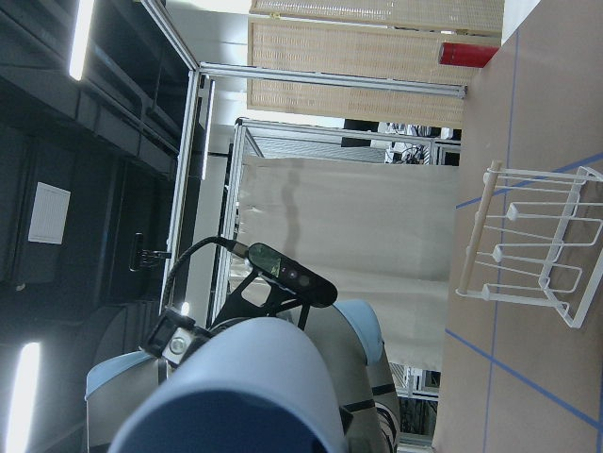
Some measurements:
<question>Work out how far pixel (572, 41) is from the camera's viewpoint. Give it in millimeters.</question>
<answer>Around 795 mm.</answer>
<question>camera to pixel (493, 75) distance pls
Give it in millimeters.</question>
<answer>That's 1204 mm.</answer>
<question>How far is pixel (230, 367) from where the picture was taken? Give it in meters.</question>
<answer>That's 0.148 m.</answer>
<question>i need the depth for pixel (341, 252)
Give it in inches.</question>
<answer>It's 80.4 in away.</answer>
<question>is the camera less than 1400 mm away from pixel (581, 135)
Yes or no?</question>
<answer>Yes</answer>
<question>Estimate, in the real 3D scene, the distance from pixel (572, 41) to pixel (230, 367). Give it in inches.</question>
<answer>36.1 in or so.</answer>
